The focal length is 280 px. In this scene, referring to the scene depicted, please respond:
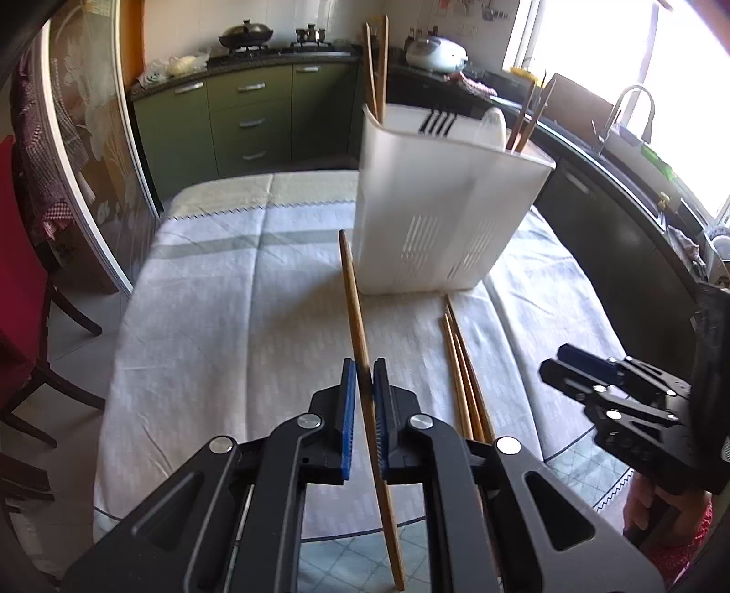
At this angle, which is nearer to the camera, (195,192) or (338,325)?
(338,325)

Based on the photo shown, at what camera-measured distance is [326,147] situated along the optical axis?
5.417ft

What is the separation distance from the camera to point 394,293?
268mm

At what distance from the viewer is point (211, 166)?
1335 mm

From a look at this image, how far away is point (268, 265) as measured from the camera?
0.893 feet

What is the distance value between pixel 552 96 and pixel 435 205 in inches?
55.52

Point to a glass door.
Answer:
[77,151]

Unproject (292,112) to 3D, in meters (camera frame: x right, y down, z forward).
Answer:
(-0.407, -1.079, 1.330)

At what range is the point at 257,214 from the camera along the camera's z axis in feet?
1.05

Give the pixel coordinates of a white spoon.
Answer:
(493,127)

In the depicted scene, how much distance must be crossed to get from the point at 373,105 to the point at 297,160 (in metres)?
1.71

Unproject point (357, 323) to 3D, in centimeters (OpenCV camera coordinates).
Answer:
(-0.2, 1.2, 13.6)

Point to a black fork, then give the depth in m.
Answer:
[437, 122], 0.183 m

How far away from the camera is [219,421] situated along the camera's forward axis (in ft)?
0.58

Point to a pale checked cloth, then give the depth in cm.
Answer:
(227, 319), 23.0 cm

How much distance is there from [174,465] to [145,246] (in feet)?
4.05

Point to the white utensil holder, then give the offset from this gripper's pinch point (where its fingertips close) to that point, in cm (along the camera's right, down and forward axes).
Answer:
(437, 210), offset (5.3, -9.7, 5.5)

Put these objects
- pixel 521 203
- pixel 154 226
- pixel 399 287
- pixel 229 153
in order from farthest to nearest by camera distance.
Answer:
pixel 229 153 → pixel 154 226 → pixel 399 287 → pixel 521 203

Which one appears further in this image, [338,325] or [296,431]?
[338,325]

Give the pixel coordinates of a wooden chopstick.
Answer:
(353, 300)

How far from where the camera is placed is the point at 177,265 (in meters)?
0.26

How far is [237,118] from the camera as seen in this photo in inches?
46.83

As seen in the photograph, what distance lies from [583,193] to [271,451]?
94.8cm
